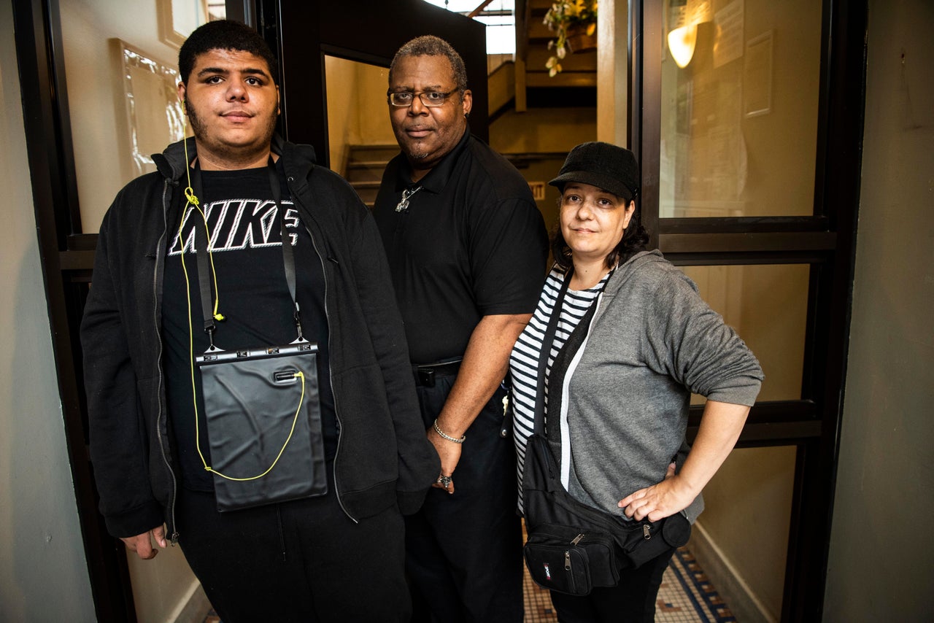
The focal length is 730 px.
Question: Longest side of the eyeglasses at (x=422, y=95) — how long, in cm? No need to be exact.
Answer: ~15 centimetres

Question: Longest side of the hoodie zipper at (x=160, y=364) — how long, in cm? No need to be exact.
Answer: ~64 centimetres

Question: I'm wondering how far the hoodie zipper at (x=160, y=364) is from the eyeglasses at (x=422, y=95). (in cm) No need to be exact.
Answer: ~78 centimetres

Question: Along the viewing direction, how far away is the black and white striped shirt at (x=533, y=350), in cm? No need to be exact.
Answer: ~147 centimetres

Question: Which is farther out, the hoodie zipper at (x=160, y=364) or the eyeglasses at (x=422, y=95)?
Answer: the eyeglasses

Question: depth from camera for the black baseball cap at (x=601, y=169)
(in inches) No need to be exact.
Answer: ~55 inches

